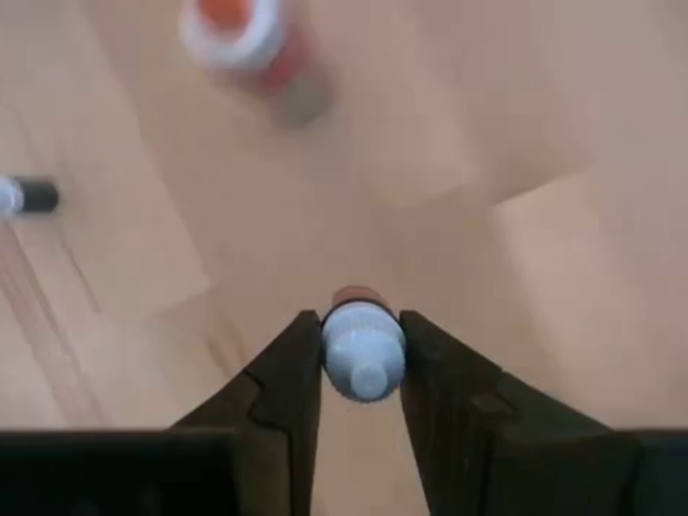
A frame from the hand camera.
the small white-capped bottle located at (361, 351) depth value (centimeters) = 9.1
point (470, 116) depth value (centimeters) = 21.2
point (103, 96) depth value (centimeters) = 23.2
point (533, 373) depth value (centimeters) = 22.4
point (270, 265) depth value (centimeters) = 23.3
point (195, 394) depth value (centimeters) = 24.9
